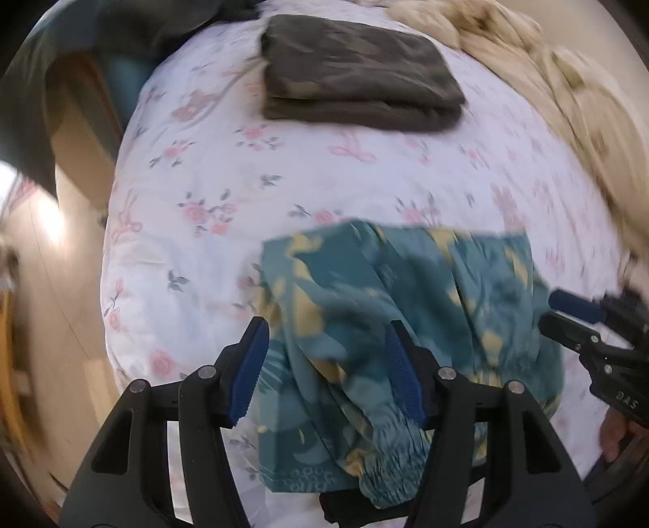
Prompt: How far from the camera would you say the bed seen at column 227, row 171 is? Write numbers in words.
Response: Two hundred fifteen millimetres

Prompt: Guess how far pixel column 435, row 156 is from the lens. Write numbers in words.
Response: Two hundred sixty-seven millimetres

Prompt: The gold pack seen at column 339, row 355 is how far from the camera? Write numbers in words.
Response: Not visible

